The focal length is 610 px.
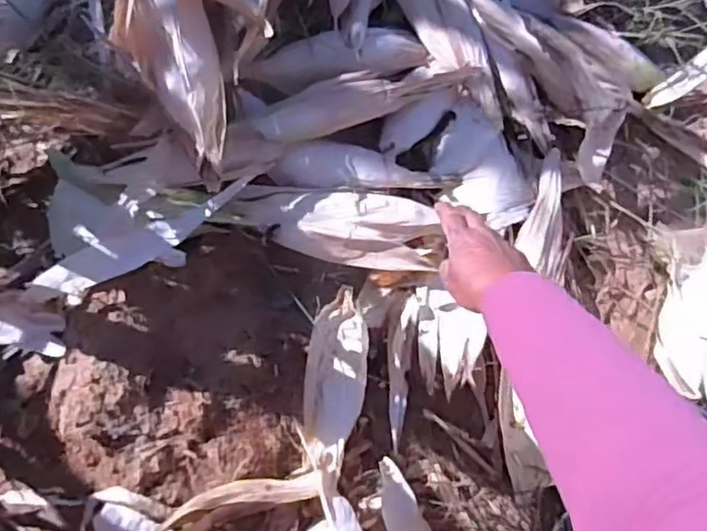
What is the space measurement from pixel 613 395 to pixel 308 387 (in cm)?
36.3

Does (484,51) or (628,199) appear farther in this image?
(628,199)

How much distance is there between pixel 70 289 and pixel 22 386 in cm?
17.7

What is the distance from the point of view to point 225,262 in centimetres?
65.5

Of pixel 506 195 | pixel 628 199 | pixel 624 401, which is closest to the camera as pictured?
pixel 624 401

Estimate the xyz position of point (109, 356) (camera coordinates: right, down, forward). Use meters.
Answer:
(-0.246, 0.090, 0.608)

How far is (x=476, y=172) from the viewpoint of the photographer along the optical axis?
26.70 inches

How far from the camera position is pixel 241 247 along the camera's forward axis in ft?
2.171

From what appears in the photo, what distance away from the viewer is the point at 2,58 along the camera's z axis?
631 millimetres

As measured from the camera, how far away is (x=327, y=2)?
2.129ft

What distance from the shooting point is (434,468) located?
27.40 inches

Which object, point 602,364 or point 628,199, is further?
point 628,199

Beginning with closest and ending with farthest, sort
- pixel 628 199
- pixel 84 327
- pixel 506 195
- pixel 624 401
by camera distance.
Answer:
pixel 624 401 → pixel 84 327 → pixel 506 195 → pixel 628 199

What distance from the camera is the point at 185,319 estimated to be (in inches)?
25.03

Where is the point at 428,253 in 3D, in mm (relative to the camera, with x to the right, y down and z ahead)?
(79, -14, 663)

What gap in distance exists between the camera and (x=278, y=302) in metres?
0.675

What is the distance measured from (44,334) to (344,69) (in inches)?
16.38

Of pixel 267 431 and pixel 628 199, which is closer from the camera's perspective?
pixel 267 431

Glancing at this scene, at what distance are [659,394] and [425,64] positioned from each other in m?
0.455

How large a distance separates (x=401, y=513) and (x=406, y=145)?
388 mm

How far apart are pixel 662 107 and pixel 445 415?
46.2 centimetres

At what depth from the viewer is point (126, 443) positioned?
0.602m

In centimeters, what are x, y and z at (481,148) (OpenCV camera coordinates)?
(13.9, -13.1, 67.4)
